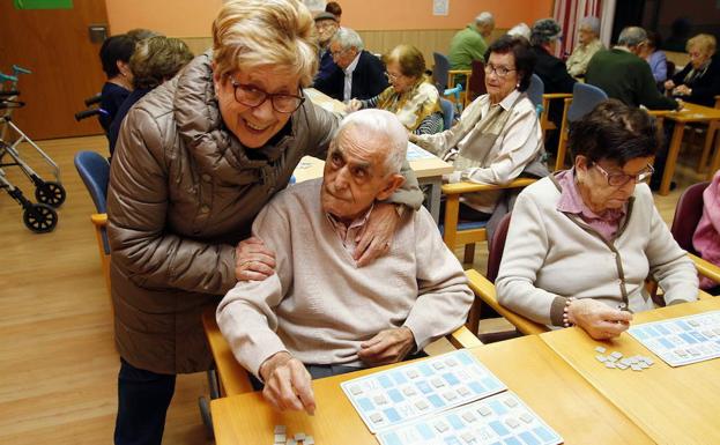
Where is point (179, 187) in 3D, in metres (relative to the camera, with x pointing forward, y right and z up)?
(1.26, -0.40, 0.08)

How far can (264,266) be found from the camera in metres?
1.33

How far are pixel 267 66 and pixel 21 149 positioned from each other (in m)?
5.77

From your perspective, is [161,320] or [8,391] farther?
[8,391]

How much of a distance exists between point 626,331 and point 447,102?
2431mm

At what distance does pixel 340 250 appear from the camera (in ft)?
4.67

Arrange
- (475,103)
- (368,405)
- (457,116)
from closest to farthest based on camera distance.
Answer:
(368,405), (475,103), (457,116)

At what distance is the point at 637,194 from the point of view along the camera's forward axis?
174 cm

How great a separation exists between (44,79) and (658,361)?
653 centimetres

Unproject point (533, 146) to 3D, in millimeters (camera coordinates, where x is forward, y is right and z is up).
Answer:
(2779, 850, 374)

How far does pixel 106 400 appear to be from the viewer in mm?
2275

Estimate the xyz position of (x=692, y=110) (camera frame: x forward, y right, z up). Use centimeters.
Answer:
(468, 275, 93)

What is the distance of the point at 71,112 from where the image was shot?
625 centimetres

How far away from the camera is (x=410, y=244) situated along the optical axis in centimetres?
149

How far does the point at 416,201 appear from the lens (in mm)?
1469

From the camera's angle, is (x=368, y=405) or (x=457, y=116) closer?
(x=368, y=405)

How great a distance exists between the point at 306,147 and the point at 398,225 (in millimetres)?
328

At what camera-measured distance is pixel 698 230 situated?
2129 mm

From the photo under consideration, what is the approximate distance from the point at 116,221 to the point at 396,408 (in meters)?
0.73

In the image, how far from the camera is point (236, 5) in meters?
1.11

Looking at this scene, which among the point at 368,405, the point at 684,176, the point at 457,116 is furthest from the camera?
the point at 684,176

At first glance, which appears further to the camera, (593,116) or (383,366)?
(593,116)

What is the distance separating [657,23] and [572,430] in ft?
24.2
